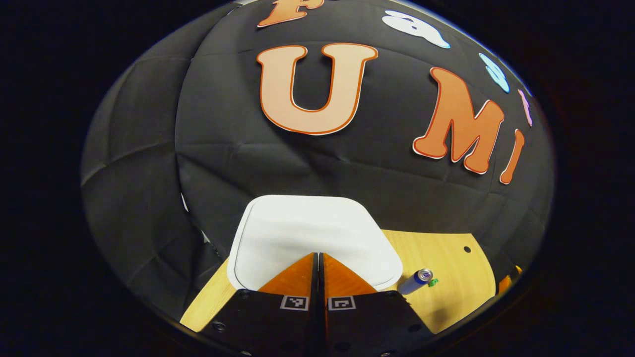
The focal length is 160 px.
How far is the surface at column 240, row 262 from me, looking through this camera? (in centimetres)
14.7
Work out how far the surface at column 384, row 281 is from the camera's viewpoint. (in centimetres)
13.7
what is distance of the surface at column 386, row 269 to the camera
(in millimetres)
156
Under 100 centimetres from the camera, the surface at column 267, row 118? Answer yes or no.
yes
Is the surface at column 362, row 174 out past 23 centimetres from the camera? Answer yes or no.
yes
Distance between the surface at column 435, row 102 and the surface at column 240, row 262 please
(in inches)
22.7
